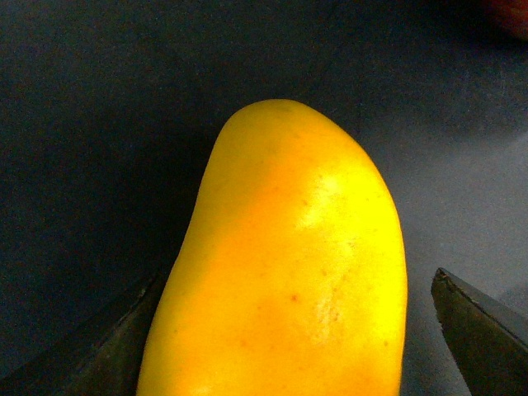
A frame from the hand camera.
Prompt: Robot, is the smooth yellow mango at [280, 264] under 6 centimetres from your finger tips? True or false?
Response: true

